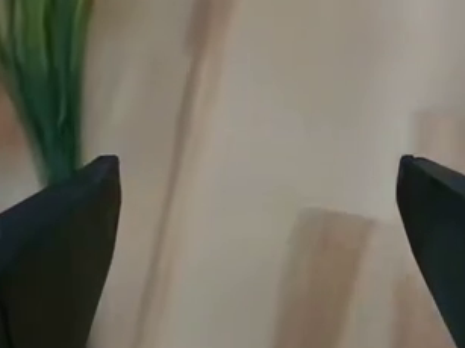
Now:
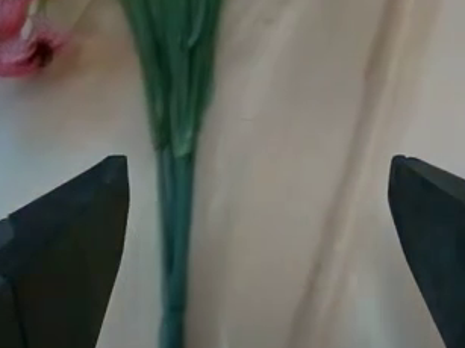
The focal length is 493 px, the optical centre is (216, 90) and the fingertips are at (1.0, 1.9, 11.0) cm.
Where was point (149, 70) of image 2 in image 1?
[34, 149]
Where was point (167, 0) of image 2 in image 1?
[37, 90]
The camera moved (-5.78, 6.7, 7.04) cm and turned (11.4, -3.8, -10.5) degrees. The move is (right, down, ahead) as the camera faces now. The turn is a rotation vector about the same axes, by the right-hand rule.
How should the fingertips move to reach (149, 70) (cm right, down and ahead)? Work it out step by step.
Match in image 1: (34, 149)
Lens distortion: small
With the camera's turn undone = (34, 149) rotated by (-11.4, 3.8, 10.5) degrees = (47, 217)
Disparity in y = 217 - 70 = 147 px
Pixels from centre = 217 - 90 = 127 px
Depth = (focal length * move down - pixels from centre * move ahead) / disparity = (493 * 6.7 - 127 * 7.04) / 147 = (3303.1 - 894.08) / 147 = 2409.02 / 147 = 16.4 cm
Right of the camera = (x - centre x) * depth / focal length = (149 - 216) * 16.4 / 493 = -2.2 cm
Down from the camera = (y - centre y) * depth / focal length = (70 - 90) * 16.4 / 493 = -0.7 cm
From the fingertips = (right, down, depth) - fingertips = (-2.2, -0.7, 16.4) - (1.0, 1.9, 11.0) = (-3.2, -2.6, 5.4) cm
Would closing now pinch that exact spot? no
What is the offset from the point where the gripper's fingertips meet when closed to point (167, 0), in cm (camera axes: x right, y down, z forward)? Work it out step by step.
Match in image 1: (37, 90)
Lens distortion: small
With the camera's turn undone = (37, 90) rotated by (-11.4, 3.8, 10.5) degrees = (65, 158)
Disparity in y = 158 - 0 = 158 px
Pixels from centre = 158 - 90 = 68 px
Depth = (focal length * move down - pixels from centre * move ahead) / disparity = (493 * 6.7 - 68 * 7.04) / 158 = (3303.1 - 478.72) / 158 = 2824.38 / 158 = 17.9 cm
Right of the camera = (x - centre x) * depth / focal length = (167 - 216) * 17.9 / 493 = -1.8 cm
Down from the camera = (y - centre y) * depth / focal length = (0 - 90) * 17.9 / 493 = -3.3 cm
From the fingertips = (right, down, depth) - fingertips = (-1.8, -3.3, 17.9) - (1.0, 1.9, 11.0) = (-2.8, -5.2, 6.9) cm
Would closing now pinch that exact spot? no
